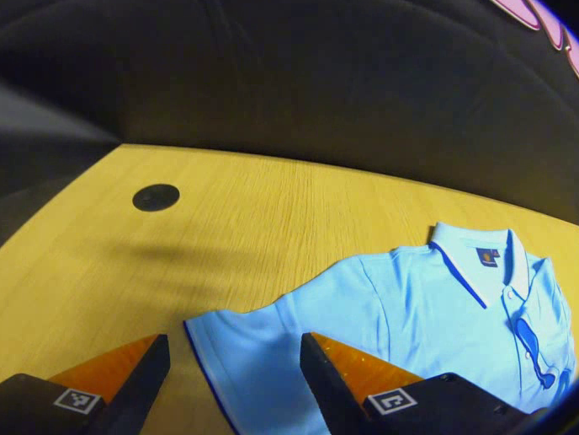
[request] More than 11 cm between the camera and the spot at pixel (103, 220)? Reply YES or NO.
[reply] YES
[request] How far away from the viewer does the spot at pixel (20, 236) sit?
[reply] The camera depth at the spot at pixel (20, 236) is 17.4 cm.
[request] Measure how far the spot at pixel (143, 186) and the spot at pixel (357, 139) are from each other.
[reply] Measured in 3D, the distance from the spot at pixel (143, 186) to the spot at pixel (357, 139) is 24.7 cm.
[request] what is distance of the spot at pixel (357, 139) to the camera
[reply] Looking through the camera, the spot at pixel (357, 139) is about 30.0 cm away.
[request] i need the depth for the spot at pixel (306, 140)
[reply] The spot at pixel (306, 140) has a depth from the camera of 31.0 cm.
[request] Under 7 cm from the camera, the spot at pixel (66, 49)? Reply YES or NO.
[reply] NO
